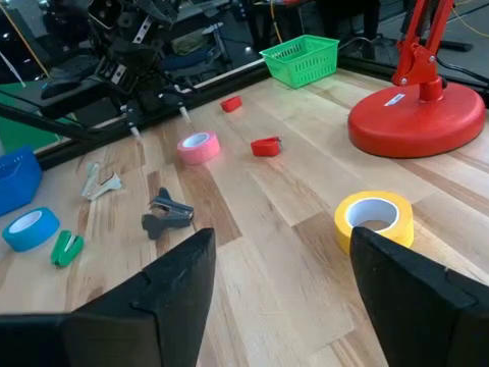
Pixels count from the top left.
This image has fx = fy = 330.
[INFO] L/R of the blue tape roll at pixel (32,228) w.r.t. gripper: Left.
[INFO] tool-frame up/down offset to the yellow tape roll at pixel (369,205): Down by 0.060 meters.
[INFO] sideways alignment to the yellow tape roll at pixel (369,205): Right by 0.085 meters.
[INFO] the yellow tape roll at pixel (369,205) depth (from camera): 0.280 meters.
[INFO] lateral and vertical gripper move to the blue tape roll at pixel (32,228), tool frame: Left by 0.302 meters; down by 0.147 meters.
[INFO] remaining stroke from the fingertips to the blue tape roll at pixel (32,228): 0.279 meters.
